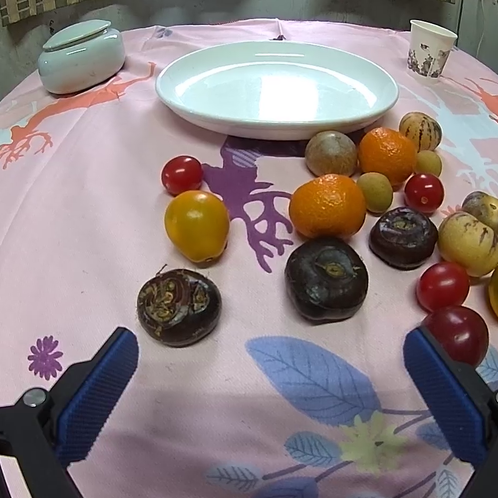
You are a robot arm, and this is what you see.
> Using a heat-style depth colormap where near is light and far is dark, would the paper cup or the dark chestnut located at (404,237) be the lighter patch? Answer the dark chestnut or the paper cup.
the dark chestnut
> If only a small patch of counter is free, is the white jar the worse one to put there rather than the dark chestnut?
yes
> If I poke the right side of the paper cup, as seen in the image, does it move closer to the dark fruit located at (324,273)?
yes
> Which sideways nudge to the paper cup is the risky one with the dark fruit located at (324,273) nearby, right or left from the camera's view?
left
> If the dark chestnut were picked up and set down right beside the paper cup, would it have moved mostly away from the camera or toward the camera?
away from the camera
> Would the white jar take up less of the picture if it were relocated to the dark fruit located at (324,273)'s position?
no
